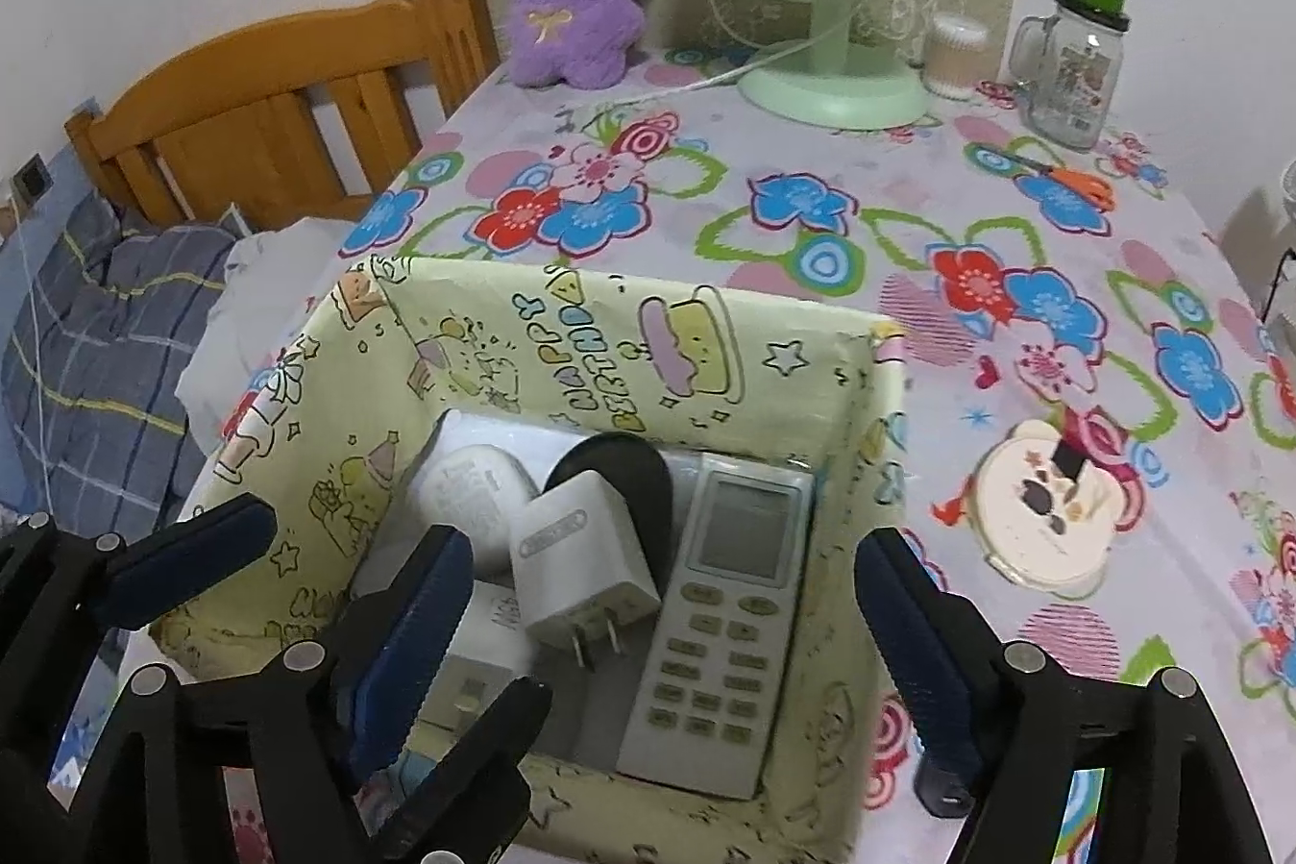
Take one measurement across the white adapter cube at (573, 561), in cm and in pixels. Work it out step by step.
Real size ≈ 5.1 cm
Endpoints: (548, 490), (601, 637)
Size in the image = √((601 - 548)² + (637 - 490)²) = 156 px
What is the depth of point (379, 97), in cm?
60.5
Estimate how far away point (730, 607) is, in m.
0.184
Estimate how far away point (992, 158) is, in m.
0.396
